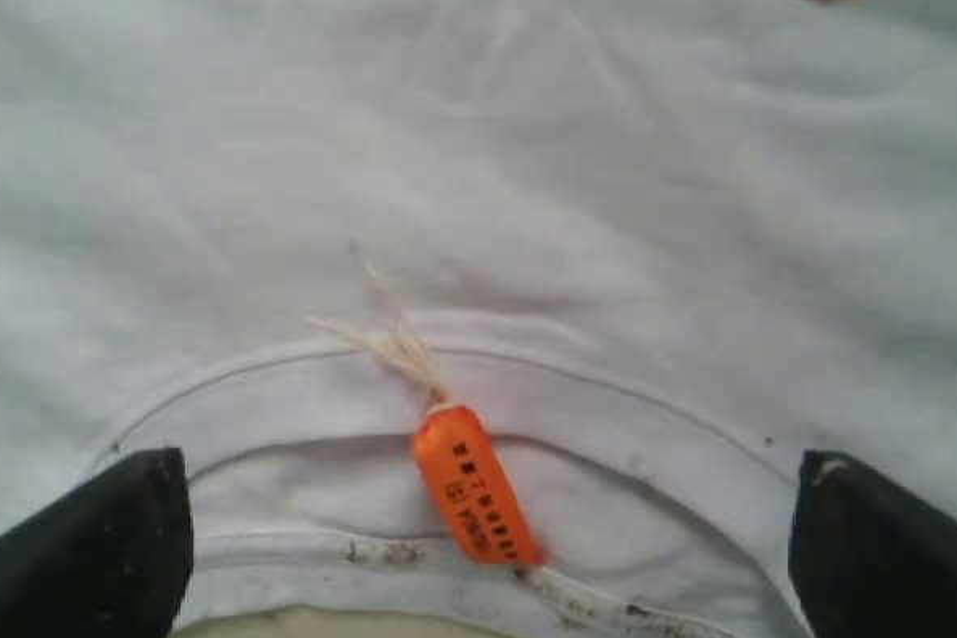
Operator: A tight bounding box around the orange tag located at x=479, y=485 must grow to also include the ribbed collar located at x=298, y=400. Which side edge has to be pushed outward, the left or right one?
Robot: Left
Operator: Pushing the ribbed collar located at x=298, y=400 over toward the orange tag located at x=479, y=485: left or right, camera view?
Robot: Right
